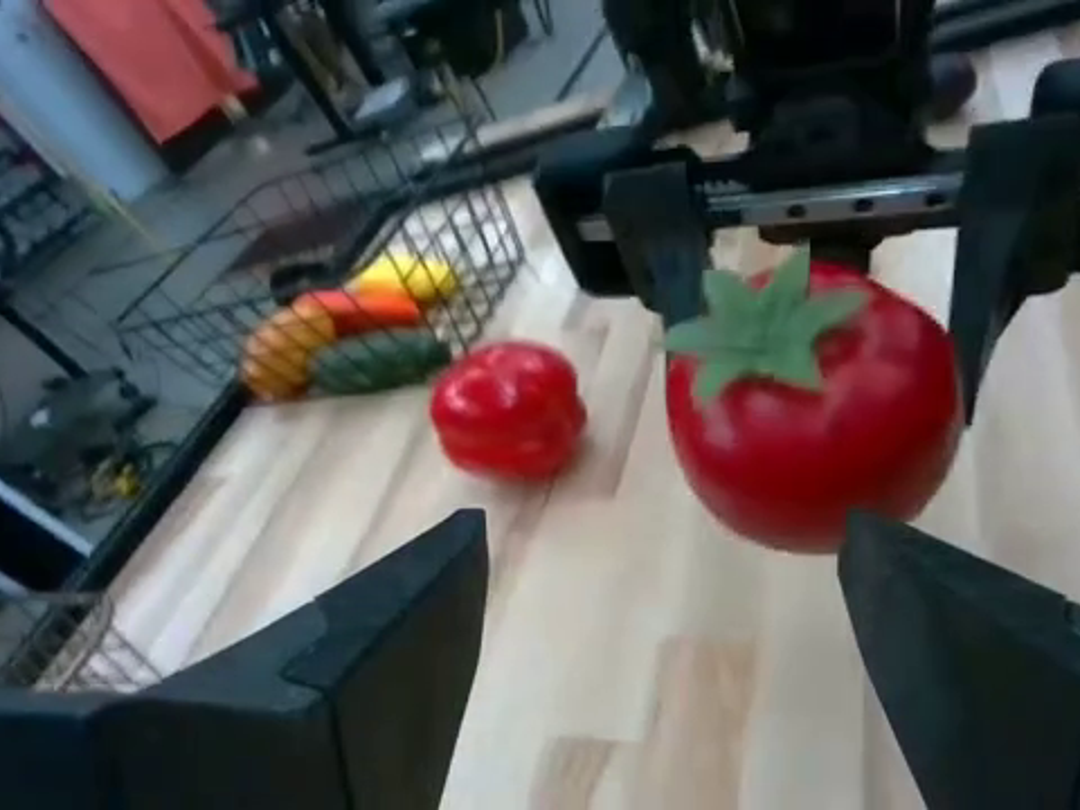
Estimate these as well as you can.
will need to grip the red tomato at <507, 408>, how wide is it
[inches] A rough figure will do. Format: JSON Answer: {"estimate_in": 3}
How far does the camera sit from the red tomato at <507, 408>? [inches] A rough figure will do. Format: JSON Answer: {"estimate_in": 16}
